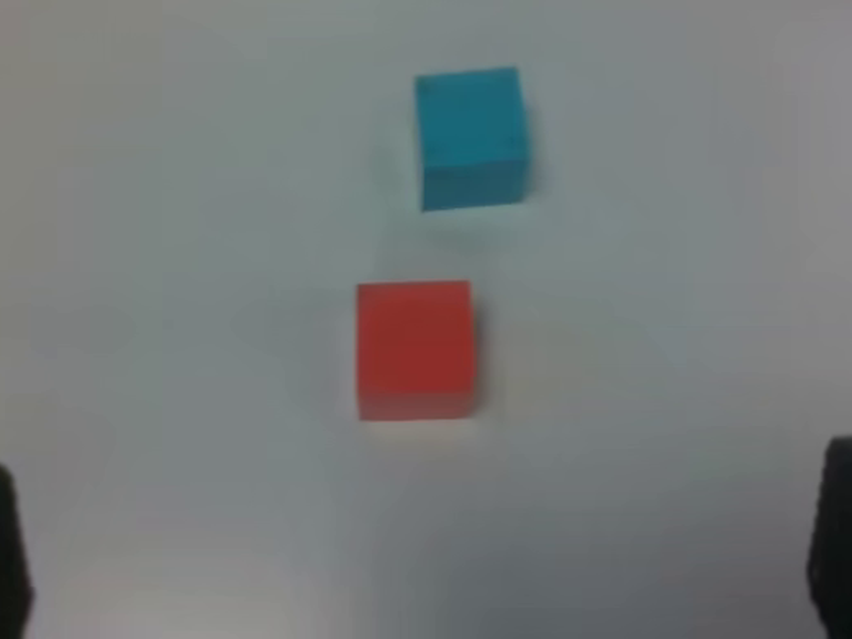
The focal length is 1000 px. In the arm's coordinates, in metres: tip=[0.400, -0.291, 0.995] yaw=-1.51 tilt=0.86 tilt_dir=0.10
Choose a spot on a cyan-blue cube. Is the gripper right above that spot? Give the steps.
Cyan-blue cube: pixel (469, 136)
Where the gripper would land: below the picture
Error right in the picture ≈ 0.033 m
Error up in the picture ≈ 0.173 m
Picture right, in the arm's axes = (cos(yaw), sin(yaw)) = (cos(-1.51), sin(-1.51)) = (0.061, -0.998)
Picture up, in the arm's axes = (-sin(yaw), cos(yaw)) = (0.998, 0.061)
Move = error right × picture right + error up × picture up = 0.033 × (0.061, -0.998) + 0.173 × (0.998, 0.061) = (0.175, -0.022) m
Goal = tip + move = (0.400, -0.291) + (0.175, -0.022) = (0.575, -0.313) m
Length of the move = √(0.175² + (-0.022)²) = 0.176 m
Lined up (within 0.02 m)? 0.176 ≥ 0.02, so no
